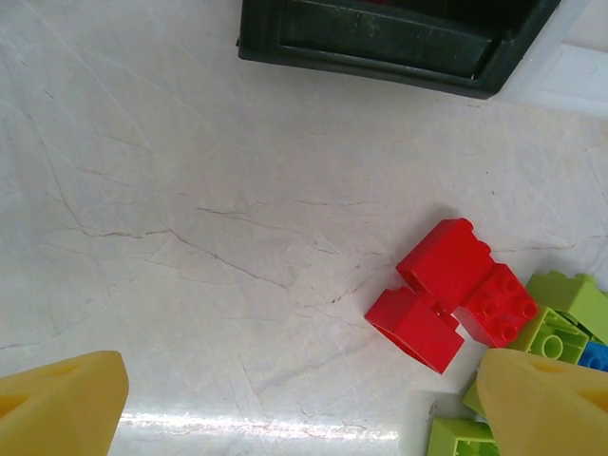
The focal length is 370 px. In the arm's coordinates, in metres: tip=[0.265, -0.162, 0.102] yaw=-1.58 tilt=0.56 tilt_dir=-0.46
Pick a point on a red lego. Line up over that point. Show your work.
Red lego: at (402, 313)
Spot straight below the gripper: (251, 312)
Error right in the picture ~ 0.061 m
Error up in the picture ~ 0.002 m
Picture right, in the arm's axes = (cos(yaw), sin(yaw)) = (cos(-1.58), sin(-1.58)) = (-0.009, -1.000)
Picture up, in the arm's axes = (-sin(yaw), cos(yaw)) = (1.000, -0.009)
Move = error right * picture right + error up * picture up = 0.061 * (-0.009, -1.000) + 0.002 * (1.000, -0.009) = (0.001, -0.061) m
Goal = tip + move = (0.265, -0.162) + (0.001, -0.061) = (0.266, -0.223) m
Distance to move = sqrt(0.001**2 + (-0.061)**2) = 0.061 m
Lined up to begin with (within 0.02 m)? 0.061 >= 0.02, so no
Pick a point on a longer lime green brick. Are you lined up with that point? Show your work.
Longer lime green brick: at (575, 296)
Spot straight below the gripper: (251, 312)
Error right in the picture ~ 0.154 m
Error up in the picture ~ 0.005 m
Picture right, in the arm's axes = (cos(yaw), sin(yaw)) = (cos(-1.58), sin(-1.58)) = (-0.009, -1.000)
Picture up, in the arm's axes = (-sin(yaw), cos(yaw)) = (1.000, -0.009)
Move = error right * picture right + error up * picture up = 0.154 * (-0.009, -1.000) + 0.005 * (1.000, -0.009) = (0.004, -0.154) m
Goal = tip + move = (0.265, -0.162) + (0.004, -0.154) = (0.269, -0.316) m
Distance to move = sqrt(0.004**2 + (-0.154)**2) = 0.154 m
Lined up (within 0.02 m)? 0.154 >= 0.02, so no
